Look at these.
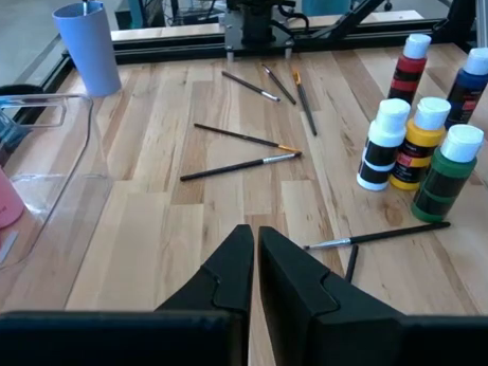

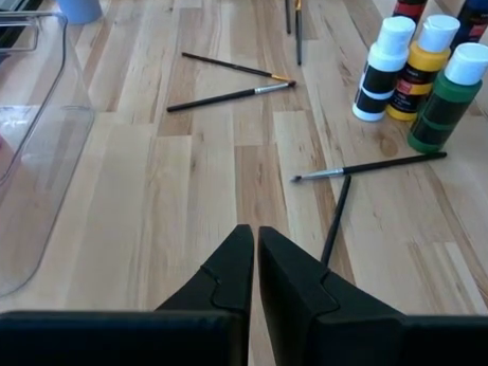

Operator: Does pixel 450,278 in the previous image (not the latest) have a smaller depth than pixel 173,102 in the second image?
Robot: Yes.
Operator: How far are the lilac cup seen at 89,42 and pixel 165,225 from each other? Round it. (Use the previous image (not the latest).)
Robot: 0.33 meters.
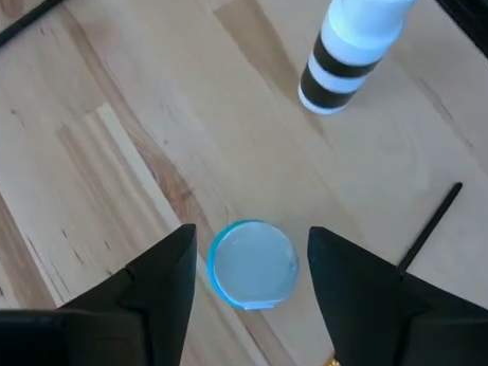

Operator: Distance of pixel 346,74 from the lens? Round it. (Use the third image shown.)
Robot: 0.17 meters.
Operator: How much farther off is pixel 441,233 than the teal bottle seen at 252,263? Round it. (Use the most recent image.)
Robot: 0.09 meters.
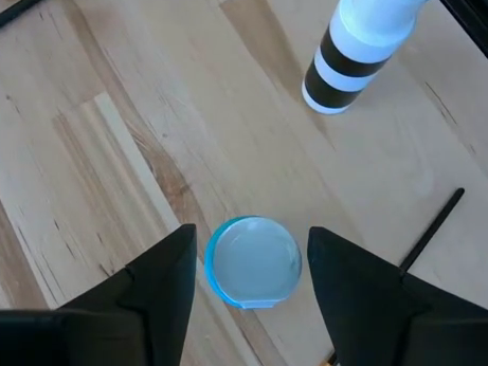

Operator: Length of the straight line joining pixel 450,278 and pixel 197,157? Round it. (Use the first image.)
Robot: 0.30 meters.
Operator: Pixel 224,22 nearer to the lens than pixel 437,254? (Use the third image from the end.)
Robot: No.
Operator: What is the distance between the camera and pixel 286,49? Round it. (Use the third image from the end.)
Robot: 0.46 meters.
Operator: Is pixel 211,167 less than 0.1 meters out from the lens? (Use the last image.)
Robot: No.
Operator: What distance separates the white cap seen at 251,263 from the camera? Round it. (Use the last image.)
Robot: 0.10 meters.
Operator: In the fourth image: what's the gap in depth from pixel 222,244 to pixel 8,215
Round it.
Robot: 0.10 meters.
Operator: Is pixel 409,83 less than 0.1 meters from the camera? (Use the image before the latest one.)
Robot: No.
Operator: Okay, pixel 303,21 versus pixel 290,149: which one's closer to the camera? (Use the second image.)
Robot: Pixel 290,149.
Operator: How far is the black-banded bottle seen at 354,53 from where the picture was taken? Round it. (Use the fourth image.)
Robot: 0.16 meters.
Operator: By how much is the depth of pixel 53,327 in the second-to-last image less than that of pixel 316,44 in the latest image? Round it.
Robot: 0.20 meters.
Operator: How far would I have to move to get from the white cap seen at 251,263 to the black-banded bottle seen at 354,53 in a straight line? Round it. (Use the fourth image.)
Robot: 0.11 meters.
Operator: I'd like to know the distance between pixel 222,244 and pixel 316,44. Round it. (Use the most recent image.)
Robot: 0.18 meters.
